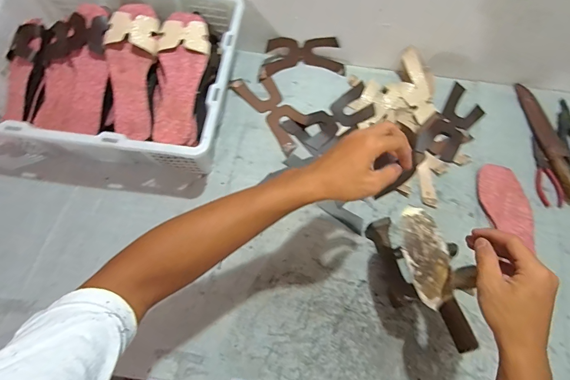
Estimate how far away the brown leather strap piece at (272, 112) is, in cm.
76.5
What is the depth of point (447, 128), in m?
0.744
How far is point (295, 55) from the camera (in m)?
0.753
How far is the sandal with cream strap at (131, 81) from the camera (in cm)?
61.3
